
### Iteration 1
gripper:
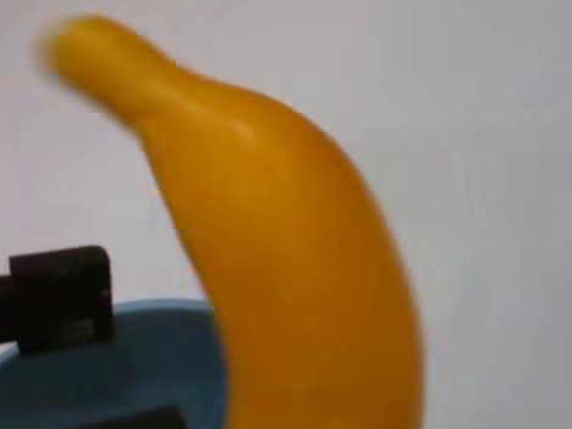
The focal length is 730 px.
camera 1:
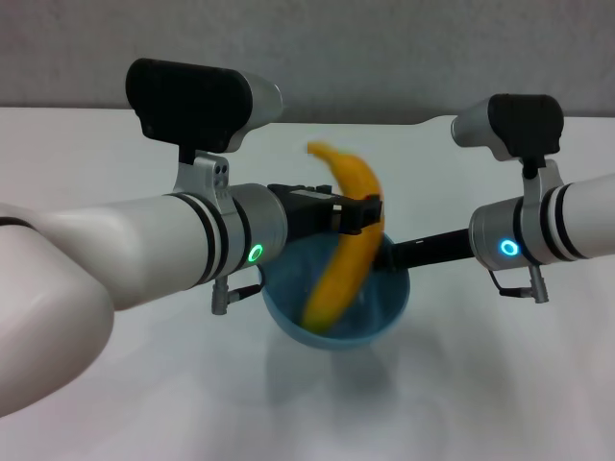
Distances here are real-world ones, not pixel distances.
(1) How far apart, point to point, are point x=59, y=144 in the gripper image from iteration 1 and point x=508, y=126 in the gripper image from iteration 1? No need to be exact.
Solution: 26 centimeters
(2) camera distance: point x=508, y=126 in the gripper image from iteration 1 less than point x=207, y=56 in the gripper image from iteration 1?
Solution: yes

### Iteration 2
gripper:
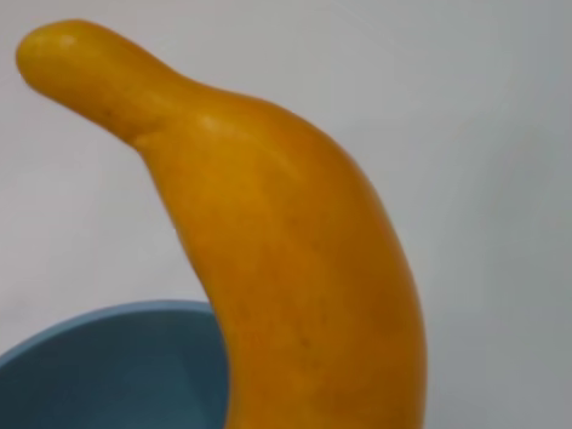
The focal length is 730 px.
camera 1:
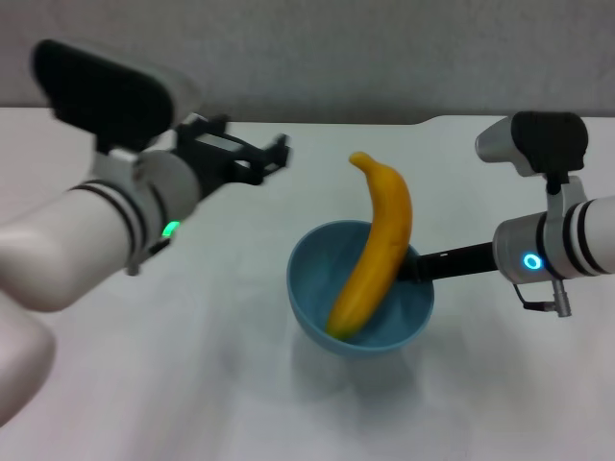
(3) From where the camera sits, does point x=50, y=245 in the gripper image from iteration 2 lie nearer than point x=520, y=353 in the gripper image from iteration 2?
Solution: no
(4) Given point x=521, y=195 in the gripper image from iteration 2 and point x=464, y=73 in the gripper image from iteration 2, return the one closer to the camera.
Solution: point x=521, y=195 in the gripper image from iteration 2
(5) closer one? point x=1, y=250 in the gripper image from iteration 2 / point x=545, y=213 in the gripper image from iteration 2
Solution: point x=545, y=213 in the gripper image from iteration 2
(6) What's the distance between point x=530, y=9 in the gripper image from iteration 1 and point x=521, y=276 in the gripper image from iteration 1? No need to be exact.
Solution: 18 centimeters
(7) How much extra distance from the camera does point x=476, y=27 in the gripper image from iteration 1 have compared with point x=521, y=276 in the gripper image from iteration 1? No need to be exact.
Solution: 10 centimeters
